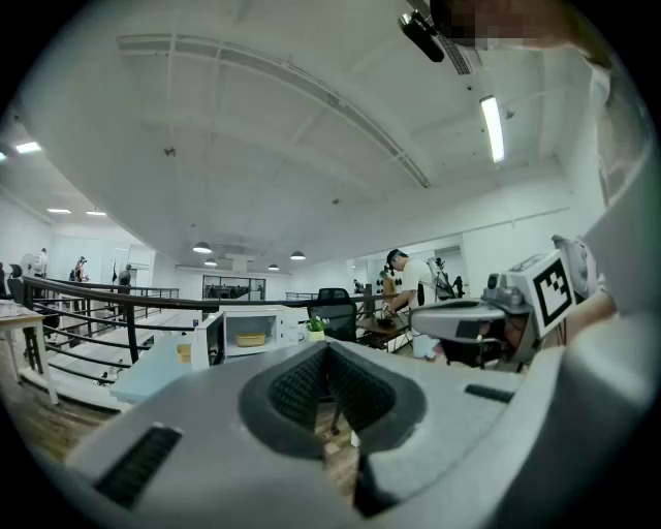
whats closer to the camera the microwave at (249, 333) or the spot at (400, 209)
The microwave at (249, 333)

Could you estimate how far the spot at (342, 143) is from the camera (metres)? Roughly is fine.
2.32 metres

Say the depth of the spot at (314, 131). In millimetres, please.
2084 millimetres

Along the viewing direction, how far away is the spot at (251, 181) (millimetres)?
3115 millimetres

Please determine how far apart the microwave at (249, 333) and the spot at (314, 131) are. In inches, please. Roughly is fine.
113 inches

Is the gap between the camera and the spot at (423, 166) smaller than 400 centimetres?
Yes

